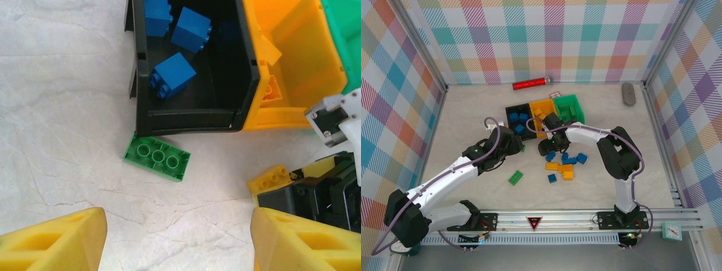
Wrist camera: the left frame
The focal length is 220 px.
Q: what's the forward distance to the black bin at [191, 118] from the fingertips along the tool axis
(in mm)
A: 144 mm.
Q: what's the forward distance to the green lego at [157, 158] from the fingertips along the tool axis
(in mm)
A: 130 mm.
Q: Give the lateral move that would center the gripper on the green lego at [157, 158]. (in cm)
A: Left: 2.1 cm.
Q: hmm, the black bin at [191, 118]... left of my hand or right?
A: Right.
